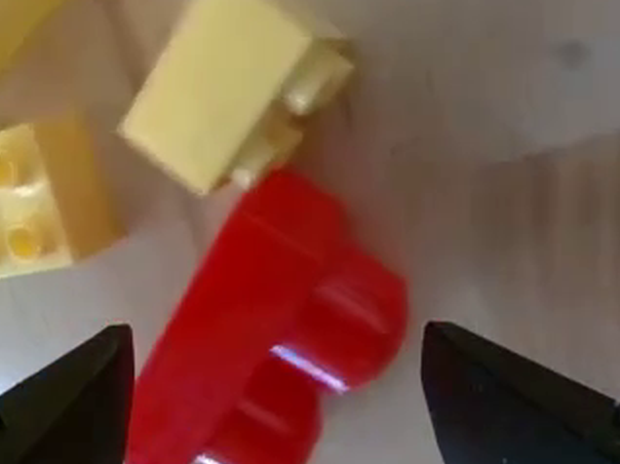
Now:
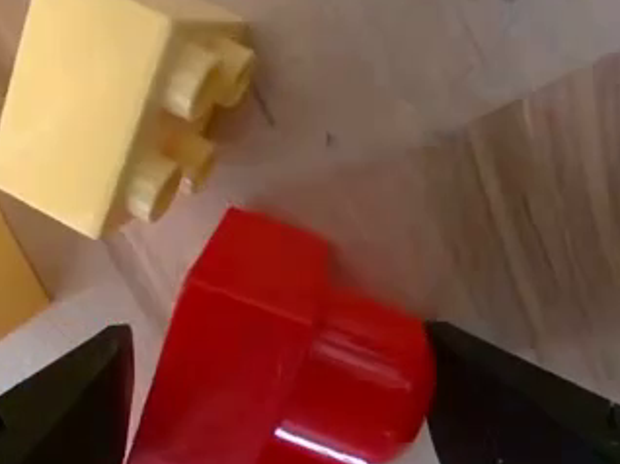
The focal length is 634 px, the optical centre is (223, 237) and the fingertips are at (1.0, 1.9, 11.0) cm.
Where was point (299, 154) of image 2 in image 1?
[367, 156]
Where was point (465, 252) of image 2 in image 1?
[486, 262]
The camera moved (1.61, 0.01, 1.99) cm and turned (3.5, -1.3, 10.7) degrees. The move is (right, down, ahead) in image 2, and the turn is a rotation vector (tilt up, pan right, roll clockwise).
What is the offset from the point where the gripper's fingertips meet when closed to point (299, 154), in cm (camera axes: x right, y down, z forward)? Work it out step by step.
Same point in image 1: (367, 156)
Lens distortion: small
With the camera's turn undone = (367, 156) rotated by (-3.5, 1.3, -10.7) degrees = (367, 168)
Disparity in x = 367 - 299 = 68 px
Pixels from centre = 367 - 223 = 144 px
Depth = (focal length · move right - pixels from centre · move ahead) / disparity = (634 · 1.61 - 144 · 1.99) / 68 = (1020.74 - 286.56) / 68 = 734.18 / 68 = 10.8 cm
Right of the camera = (x - centre x) · depth / focal length = (299 - 223) · 10.8 / 634 = 1.3 cm
Down from the camera = (y - centre y) · depth / focal length = (154 - 237) · 10.8 / 634 = -1.4 cm
From the fingertips = (right, down, depth) - fingertips = (1.3, -1.4, 10.8) - (1.0, 1.9, 11.0) = (0.3, -3.3, -0.2) cm
Would closing now pinch that exact spot? no
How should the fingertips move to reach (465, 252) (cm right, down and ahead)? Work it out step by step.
Same point in image 1: (486, 262)
Lens distortion: small
With the camera's turn undone = (486, 262) rotated by (-3.5, 1.3, -10.7) degrees = (507, 250)
Disparity in x = 507 - 465 = 42 px
Pixels from centre = 507 - 223 = 284 px
Depth = (focal length · move right - pixels from centre · move ahead) / disparity = (634 · 1.61 - 284 · 1.99) / 42 = (1020.74 - 565.16) / 42 = 455.58 / 42 = 10.8 cm
Right of the camera = (x - centre x) · depth / focal length = (465 - 223) · 10.8 / 634 = 4.1 cm
Down from the camera = (y - centre y) · depth / focal length = (252 - 237) · 10.8 / 634 = 0.3 cm
From the fingertips = (right, down, depth) - fingertips = (4.1, 0.3, 10.8) - (1.0, 1.9, 11.0) = (3.1, -1.6, -0.2) cm
Would closing now pinch that exact spot? maybe
